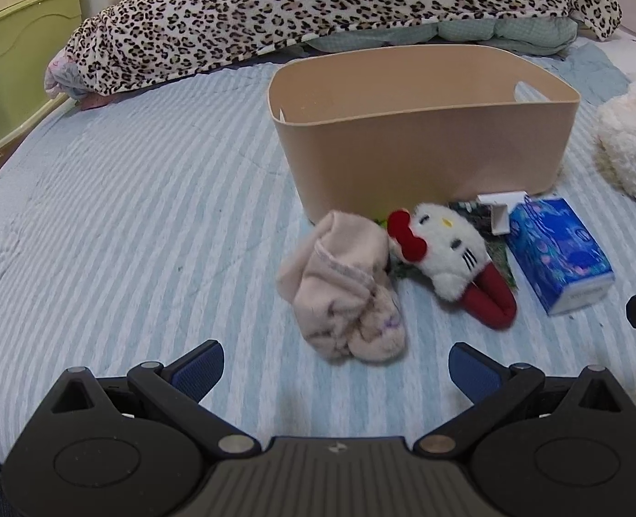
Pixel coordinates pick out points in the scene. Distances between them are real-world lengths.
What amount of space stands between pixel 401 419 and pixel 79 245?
16.38 inches

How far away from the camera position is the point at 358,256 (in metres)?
0.204

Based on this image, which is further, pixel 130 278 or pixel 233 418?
pixel 130 278

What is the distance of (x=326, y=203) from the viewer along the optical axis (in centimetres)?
29.2

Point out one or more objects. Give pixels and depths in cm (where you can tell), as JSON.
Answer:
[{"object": "leopard-print blanket", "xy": [337, 13], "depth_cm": 58.9}, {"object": "small white box", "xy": [503, 213], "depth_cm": 25.1}, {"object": "tan bin", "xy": [424, 146], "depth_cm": 24.6}, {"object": "blue tissue pack", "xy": [560, 254], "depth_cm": 21.7}, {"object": "green headboard", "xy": [11, 64]}]

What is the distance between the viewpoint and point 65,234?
15.19 inches

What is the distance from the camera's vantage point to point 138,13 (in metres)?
0.611

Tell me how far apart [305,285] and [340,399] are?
82 millimetres

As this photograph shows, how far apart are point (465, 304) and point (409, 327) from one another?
0.148 feet

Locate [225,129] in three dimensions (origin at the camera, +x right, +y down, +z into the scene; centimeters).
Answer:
(-14.3, -19.7, 48.7)

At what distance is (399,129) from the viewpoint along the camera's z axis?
23.3 centimetres

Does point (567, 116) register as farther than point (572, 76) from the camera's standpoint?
No

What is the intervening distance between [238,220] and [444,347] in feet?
0.769

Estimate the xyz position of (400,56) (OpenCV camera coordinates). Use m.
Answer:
(0.100, -0.254, 0.368)

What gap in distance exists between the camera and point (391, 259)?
271 millimetres

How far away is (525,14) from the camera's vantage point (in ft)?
1.665

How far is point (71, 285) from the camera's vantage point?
1.061ft
